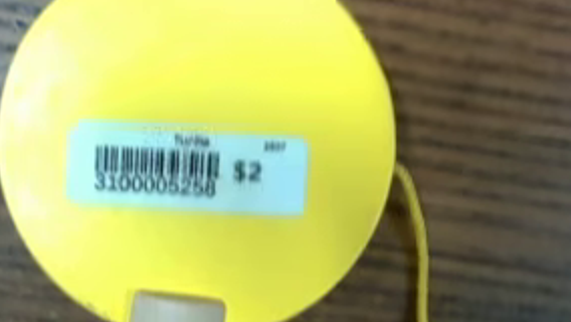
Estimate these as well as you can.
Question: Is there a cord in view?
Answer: Yes, a yellow cord hangs down at the right of the round object.

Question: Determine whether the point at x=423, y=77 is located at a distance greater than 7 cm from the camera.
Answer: Yes

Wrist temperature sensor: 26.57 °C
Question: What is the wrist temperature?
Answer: 26.57 °C

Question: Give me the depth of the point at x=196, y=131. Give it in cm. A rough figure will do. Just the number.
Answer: 8

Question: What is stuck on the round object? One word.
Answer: Sticker

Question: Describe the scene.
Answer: A bright yellow round object lies on a dark brown surface with a wood-like grain. It has a white price label with a barcode and $2 printed on it. A yellow cord runs down its right side, and a pale piece shows at its bottom edge.

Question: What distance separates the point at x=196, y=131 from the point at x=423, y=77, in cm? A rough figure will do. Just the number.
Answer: 3

